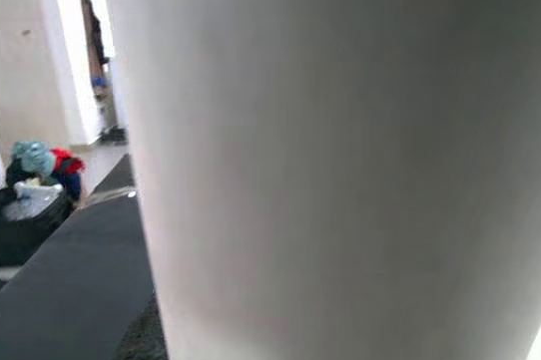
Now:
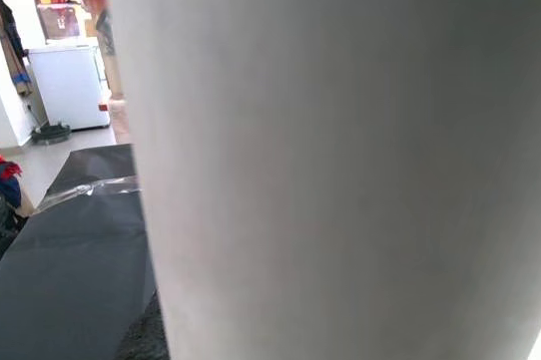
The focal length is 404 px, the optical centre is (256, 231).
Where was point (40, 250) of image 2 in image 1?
[75, 245]
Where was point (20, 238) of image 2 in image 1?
[59, 232]
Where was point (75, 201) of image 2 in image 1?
[117, 201]
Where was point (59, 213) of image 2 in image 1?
[100, 211]
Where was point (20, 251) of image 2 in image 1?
[56, 243]
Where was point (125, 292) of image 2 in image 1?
[144, 298]
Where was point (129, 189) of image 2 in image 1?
hidden
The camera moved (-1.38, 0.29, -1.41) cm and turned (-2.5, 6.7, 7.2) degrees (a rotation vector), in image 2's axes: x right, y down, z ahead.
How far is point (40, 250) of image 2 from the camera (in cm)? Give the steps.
In image 1: (75, 245)
Lens distortion: small
Without the rotation = (75, 245) rotated by (2.5, -6.7, -7.2) degrees = (18, 255)
Parallax in x = 18 - 40 = -22 px
Pixels from centre = 18 - 256 = -238 px
Depth = (focal length * move right - pixels from centre * move ahead) / parallax = (404 * (-1.38) - (-238) * (-1.41)) / (-22) = (-557.52 - 335.58) / (-22) = -893.1 / (-22) = 40.6 cm
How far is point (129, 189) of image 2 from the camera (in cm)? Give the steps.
In image 1: hidden, so can't triangulate
Depth by eye: about 51.8 cm
